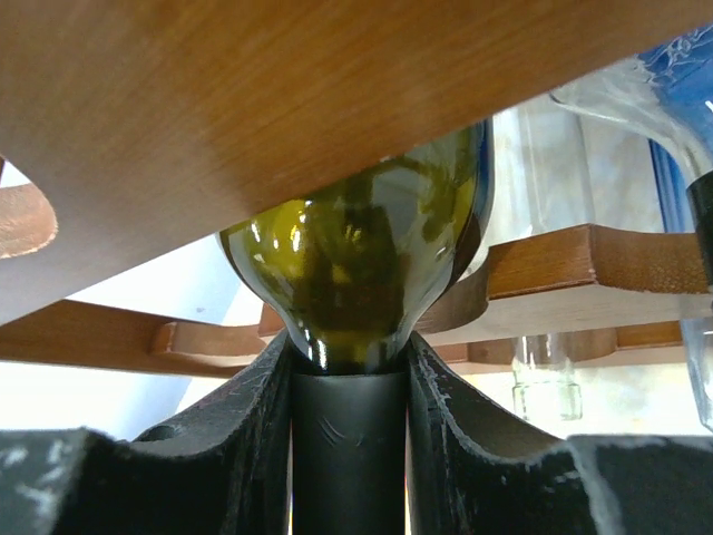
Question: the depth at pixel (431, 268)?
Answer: 10.4 cm.

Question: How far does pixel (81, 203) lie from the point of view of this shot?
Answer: 6.7 cm.

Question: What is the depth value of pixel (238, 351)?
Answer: 22.2 cm.

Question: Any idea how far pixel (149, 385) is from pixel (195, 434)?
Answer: 53.2 cm.

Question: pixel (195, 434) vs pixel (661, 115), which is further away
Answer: Pixel (661, 115).

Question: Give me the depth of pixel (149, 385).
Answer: 54.7 cm.

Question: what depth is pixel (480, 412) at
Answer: 8.2 cm.

